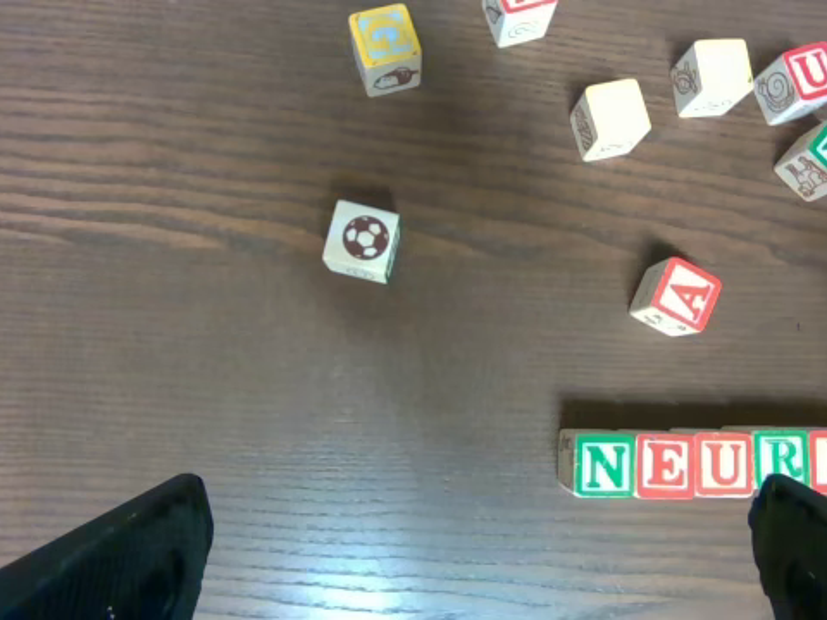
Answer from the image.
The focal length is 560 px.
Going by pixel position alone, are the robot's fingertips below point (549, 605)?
no
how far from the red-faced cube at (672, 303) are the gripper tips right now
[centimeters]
21.0 cm
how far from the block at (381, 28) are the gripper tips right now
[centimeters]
25.7 cm
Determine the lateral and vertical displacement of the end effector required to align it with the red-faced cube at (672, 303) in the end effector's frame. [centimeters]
9.8 cm to the right / 4.7 cm down
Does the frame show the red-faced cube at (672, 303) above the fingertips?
yes
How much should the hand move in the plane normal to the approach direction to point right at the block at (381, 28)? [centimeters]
4.7 cm to the left / 7.7 cm up
